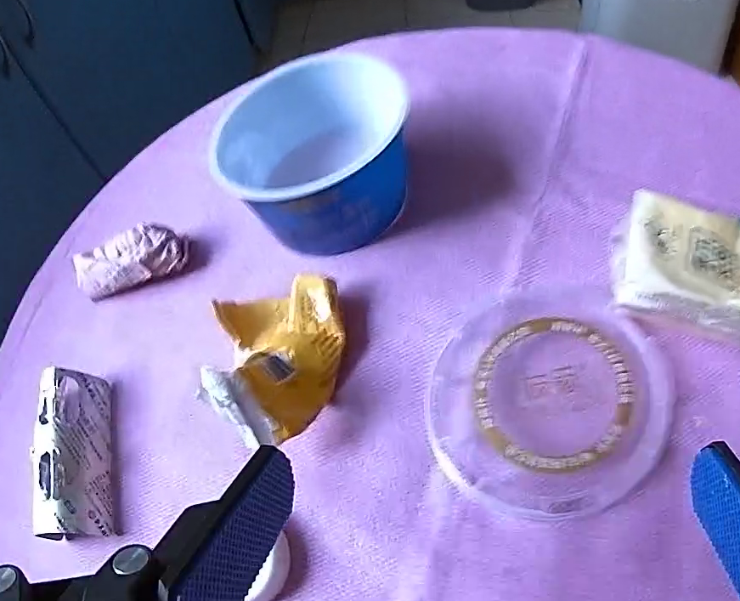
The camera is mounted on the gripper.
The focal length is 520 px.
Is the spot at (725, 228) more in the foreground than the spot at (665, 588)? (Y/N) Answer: N.
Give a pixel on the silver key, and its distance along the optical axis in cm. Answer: I can't answer that: there isn't a silver key in the photo.
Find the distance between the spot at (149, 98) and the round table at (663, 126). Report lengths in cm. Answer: approx 83.2 centimetres
